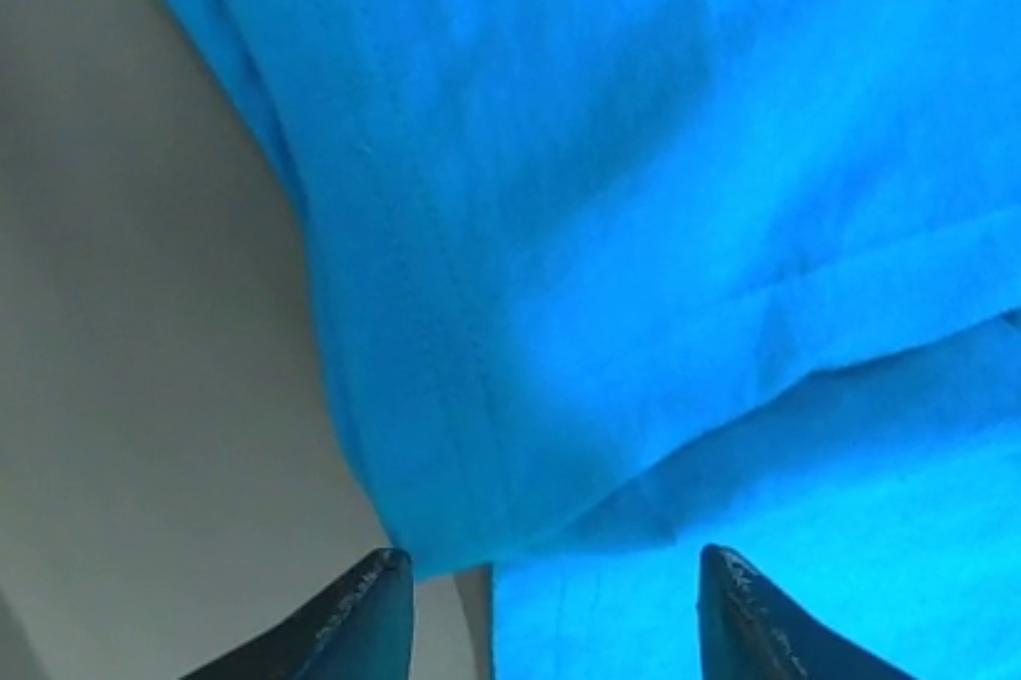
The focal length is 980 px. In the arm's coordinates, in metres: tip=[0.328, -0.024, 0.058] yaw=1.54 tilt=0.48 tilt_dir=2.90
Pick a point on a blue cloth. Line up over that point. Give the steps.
Blue cloth: at (835, 210)
Where the gripper would land: (539, 506)
Error right in the image ~ 0.054 m
Error up in the image ~ 0.048 m
Image right, in the arm's axes = (cos(yaw), sin(yaw)) = (cos(1.54), sin(1.54)) = (0.031, 1.000)
Image up, in the arm's axes = (-sin(yaw), cos(yaw)) = (-1.000, 0.031)
Move = error right * image right + error up * image up = 0.054 * (0.031, 1.000) + 0.048 * (-1.000, 0.031) = (-0.046, 0.055) m
New position = tip + move = (0.328, -0.024) + (-0.046, 0.055) = (0.282, 0.031) m
Distance to move = sqrt((-0.046)**2 + 0.055**2) = 0.072 m
Lined up before the move (within 0.02 m)? 0.072 >= 0.02, so no
